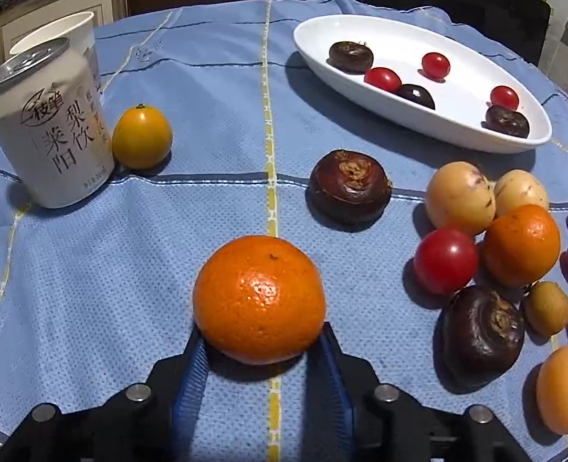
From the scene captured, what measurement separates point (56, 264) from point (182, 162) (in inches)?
3.76

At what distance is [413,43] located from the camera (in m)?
0.32

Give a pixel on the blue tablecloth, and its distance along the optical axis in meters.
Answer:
[109,301], 0.129 meters

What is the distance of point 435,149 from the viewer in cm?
21.1

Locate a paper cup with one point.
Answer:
[62,30]

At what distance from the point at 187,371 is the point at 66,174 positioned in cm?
13.0

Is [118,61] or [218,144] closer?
[218,144]

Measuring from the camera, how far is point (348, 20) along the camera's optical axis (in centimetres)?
30.8

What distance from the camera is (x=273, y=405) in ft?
0.36

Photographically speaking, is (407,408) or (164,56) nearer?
(407,408)

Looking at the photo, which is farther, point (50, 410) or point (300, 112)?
point (300, 112)

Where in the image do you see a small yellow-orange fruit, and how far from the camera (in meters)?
[142, 137], 0.165 meters

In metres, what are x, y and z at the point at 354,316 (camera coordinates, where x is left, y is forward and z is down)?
(-0.031, 0.134, 0.036)

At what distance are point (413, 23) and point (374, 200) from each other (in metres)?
0.48

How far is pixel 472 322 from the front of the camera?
111 mm

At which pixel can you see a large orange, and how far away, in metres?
[260,298], 0.094 metres

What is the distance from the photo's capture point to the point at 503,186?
0.541 feet

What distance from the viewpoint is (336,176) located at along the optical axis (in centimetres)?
15.3

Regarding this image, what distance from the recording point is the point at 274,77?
0.855 ft

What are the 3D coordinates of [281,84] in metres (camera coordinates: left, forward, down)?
(0.001, 0.252, -0.123)

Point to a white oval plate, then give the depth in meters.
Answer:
(424, 130), 0.194 meters

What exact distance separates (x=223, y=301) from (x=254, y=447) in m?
0.06

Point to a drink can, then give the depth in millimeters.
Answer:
[51, 133], 124 millimeters
